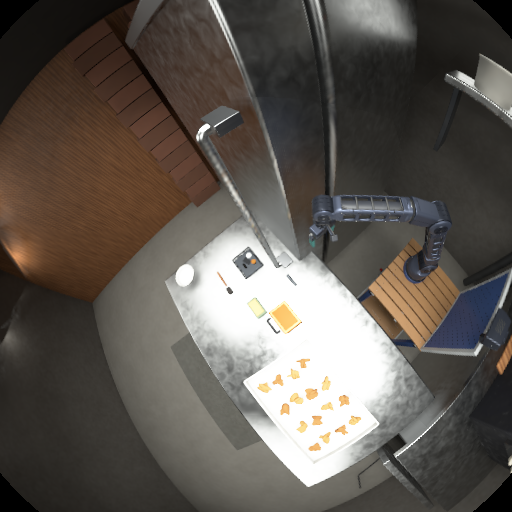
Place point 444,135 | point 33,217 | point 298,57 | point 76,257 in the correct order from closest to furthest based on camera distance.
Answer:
point 298,57
point 444,135
point 33,217
point 76,257

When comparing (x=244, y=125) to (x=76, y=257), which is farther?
(x=76, y=257)

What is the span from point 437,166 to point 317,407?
7.618 feet

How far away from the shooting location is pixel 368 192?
4.477ft

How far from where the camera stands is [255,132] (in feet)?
1.688

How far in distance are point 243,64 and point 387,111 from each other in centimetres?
91.7

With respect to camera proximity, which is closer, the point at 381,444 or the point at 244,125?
the point at 244,125

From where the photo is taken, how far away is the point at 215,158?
0.522 m

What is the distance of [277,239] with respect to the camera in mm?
1512

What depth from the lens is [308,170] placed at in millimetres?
706

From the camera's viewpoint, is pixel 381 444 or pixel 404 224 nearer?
pixel 381 444

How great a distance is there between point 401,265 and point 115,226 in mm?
3449

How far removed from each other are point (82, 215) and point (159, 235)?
1.344 meters

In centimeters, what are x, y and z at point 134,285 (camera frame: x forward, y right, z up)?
(288.0, -199.0, -48.3)

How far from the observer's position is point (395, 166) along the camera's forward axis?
1.811 m

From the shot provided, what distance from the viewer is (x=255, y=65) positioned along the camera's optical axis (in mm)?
307

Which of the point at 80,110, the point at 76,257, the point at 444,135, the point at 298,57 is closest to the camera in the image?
the point at 298,57

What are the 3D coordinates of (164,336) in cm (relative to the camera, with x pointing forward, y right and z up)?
(240.6, -124.2, -109.3)

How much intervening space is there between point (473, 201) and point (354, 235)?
141.6 cm

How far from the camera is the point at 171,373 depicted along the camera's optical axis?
2184 millimetres

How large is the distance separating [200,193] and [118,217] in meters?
1.306

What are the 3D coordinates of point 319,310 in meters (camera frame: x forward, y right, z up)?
(1.242, 0.414, -0.355)

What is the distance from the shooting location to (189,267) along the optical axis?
1612 mm
